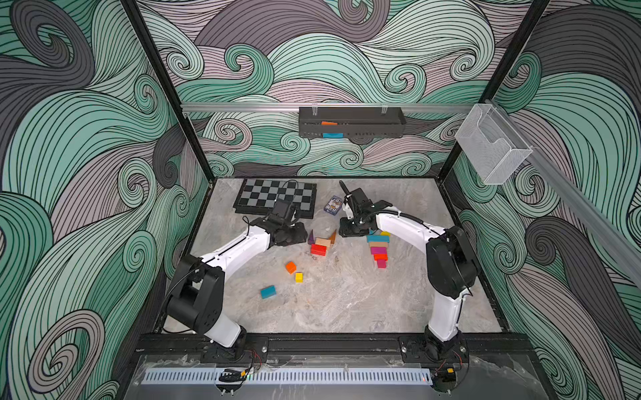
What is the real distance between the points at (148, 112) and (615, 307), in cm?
138.7
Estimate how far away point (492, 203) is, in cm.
93.0
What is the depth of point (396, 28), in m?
0.782
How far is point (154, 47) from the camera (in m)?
0.805
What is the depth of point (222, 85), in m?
0.918
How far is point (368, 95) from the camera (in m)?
0.952
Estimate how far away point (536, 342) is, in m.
0.748
